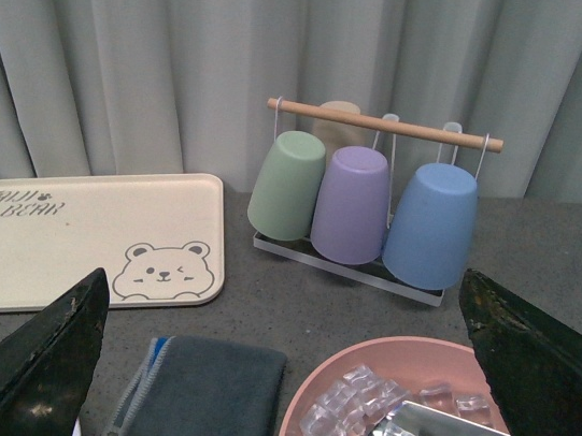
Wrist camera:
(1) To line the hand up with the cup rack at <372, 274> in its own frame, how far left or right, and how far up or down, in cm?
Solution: right by 13.9 centimetres, down by 25.9 centimetres
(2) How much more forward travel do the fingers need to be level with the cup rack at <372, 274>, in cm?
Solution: 28.9 centimetres
